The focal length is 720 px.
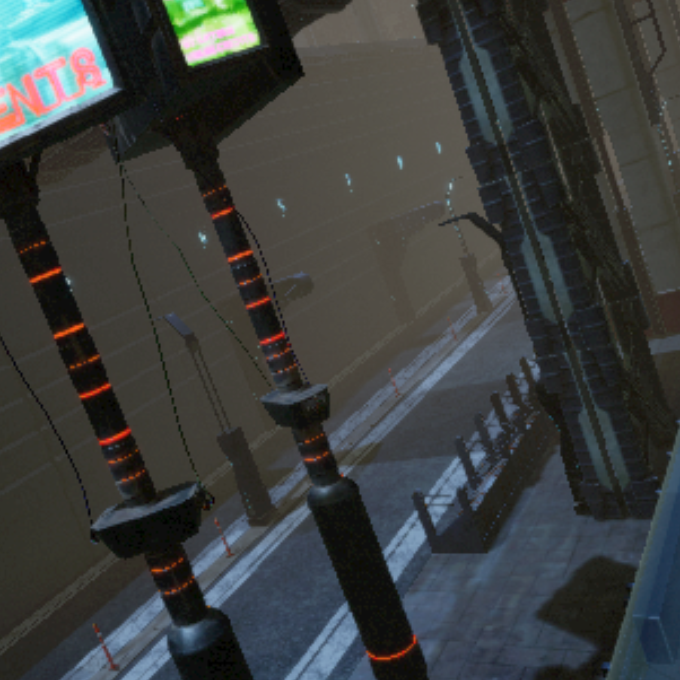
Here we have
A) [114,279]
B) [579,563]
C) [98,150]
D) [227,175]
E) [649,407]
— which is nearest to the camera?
[579,563]

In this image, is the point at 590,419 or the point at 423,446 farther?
the point at 423,446

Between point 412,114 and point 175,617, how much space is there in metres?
39.8

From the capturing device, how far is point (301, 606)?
13490mm

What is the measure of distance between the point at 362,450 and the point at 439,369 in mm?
6425

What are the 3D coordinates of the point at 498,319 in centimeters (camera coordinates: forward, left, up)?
(3023, -583, 77)

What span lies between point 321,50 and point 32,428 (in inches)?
1054

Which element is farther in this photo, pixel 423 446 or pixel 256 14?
pixel 423 446

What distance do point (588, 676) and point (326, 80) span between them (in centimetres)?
3152

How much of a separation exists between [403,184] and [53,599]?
2953 centimetres

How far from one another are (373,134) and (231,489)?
22.8m

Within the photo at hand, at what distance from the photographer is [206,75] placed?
589cm

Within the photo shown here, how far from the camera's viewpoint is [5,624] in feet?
53.1

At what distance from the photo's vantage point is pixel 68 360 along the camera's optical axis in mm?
5278

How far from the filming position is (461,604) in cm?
1219

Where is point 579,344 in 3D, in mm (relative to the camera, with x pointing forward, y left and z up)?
(12609, -3649, -86)

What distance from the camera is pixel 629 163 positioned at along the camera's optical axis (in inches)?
815

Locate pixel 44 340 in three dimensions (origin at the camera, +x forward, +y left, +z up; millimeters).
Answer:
(18798, 8191, 8)

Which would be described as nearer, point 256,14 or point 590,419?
point 256,14

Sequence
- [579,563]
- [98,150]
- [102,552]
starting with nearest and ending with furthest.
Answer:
[579,563]
[98,150]
[102,552]

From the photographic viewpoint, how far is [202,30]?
587 centimetres

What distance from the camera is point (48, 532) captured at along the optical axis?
697 inches

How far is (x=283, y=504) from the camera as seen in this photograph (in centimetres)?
1853
